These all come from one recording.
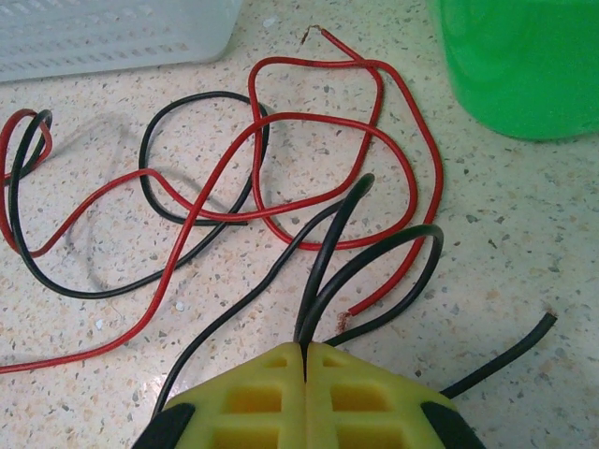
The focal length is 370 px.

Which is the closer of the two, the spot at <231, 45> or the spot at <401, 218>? the spot at <401, 218>
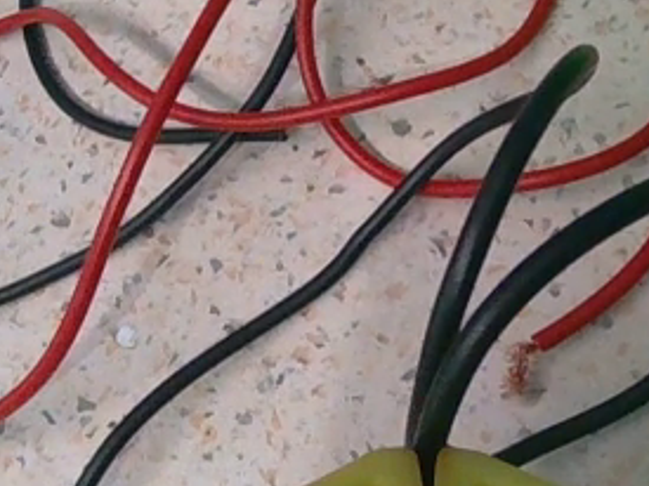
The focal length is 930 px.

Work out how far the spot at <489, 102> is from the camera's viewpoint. 16.2 cm
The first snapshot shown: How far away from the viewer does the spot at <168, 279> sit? 15.1 cm
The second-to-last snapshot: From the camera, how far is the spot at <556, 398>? 11.1 cm
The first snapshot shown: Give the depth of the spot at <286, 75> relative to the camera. 19.9 cm
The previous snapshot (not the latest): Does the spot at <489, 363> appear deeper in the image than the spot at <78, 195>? nope
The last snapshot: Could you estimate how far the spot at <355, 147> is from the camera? 16.6 cm
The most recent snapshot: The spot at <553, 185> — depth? 14.9 cm
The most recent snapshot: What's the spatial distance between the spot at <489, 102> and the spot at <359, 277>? 3.9 cm
